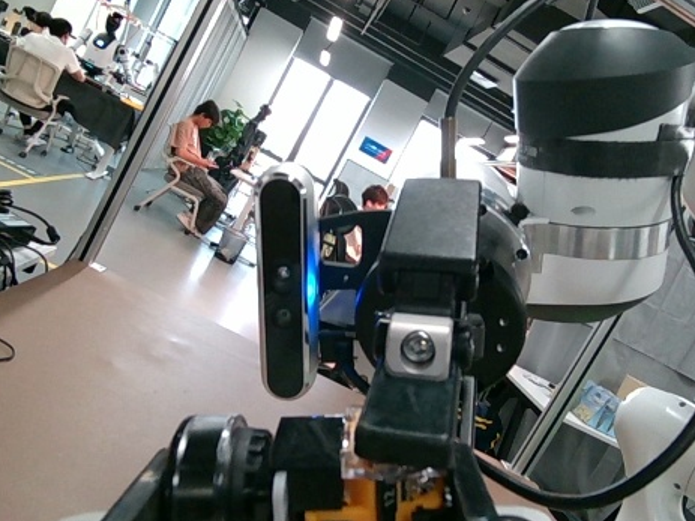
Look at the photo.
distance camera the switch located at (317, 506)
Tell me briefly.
The camera sees the switch located at (317, 506) at a depth of 12.8 cm.
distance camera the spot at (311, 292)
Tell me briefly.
The camera sees the spot at (311, 292) at a depth of 20.5 cm.
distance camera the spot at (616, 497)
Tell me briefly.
The camera sees the spot at (616, 497) at a depth of 29.7 cm.
